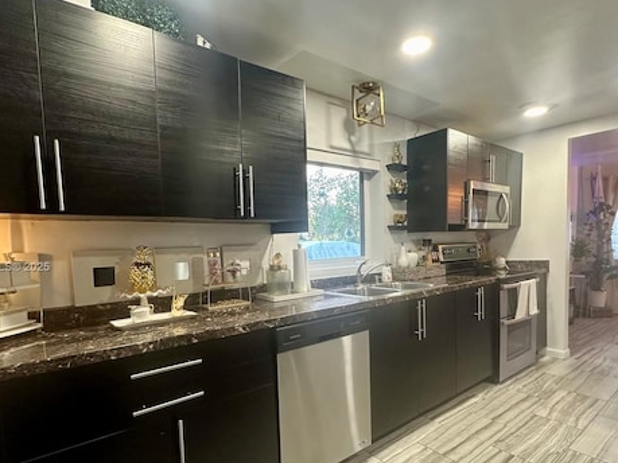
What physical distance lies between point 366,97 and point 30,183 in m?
2.17

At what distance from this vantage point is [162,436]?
117 cm

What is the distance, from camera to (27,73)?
1.25 meters

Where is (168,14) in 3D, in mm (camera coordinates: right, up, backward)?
(-660, 1005, -1667)

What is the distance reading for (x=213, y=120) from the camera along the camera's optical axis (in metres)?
1.68

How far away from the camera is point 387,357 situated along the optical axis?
6.45 ft

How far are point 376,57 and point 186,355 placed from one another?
2019mm

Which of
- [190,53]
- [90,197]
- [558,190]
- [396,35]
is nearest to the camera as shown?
[90,197]

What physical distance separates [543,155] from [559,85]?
1292mm

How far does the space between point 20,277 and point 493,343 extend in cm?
327

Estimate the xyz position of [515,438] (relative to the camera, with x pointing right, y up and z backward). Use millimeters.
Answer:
(1354, -1367, -1994)

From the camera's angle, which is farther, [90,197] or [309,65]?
[309,65]

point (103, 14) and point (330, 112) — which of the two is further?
point (330, 112)

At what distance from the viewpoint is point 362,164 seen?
2.87m

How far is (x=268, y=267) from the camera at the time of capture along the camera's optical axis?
221 centimetres

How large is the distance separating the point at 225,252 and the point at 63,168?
3.05ft

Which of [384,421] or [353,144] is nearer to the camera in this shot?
[384,421]

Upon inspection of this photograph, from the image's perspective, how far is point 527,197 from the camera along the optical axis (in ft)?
12.3

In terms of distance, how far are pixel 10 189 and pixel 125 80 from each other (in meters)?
0.62

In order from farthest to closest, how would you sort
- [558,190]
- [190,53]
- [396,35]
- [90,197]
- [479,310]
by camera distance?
[558,190], [479,310], [396,35], [190,53], [90,197]

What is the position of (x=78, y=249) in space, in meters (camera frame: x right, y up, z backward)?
(-1.11, -0.10, -1.57)

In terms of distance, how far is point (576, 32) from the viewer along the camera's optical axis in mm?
1953

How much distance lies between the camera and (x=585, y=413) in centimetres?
226
